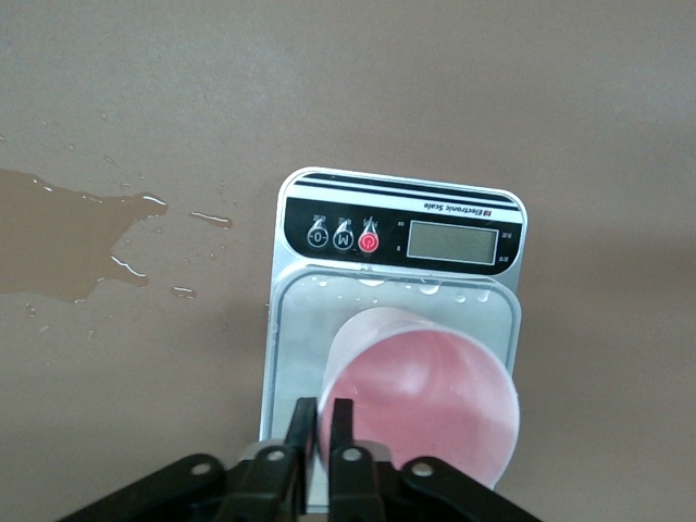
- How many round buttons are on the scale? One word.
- Three
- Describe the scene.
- A silver electronic scale sits on a plain brownish-grey surface, with a white cup with a pink inside resting on it. Black gripper fingers reach in from the bottom edge, close to the cup. A puddle and some drops of liquid lie on the surface to the left.
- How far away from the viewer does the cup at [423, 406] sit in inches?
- Depth: 8.4 inches.
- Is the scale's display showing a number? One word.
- No
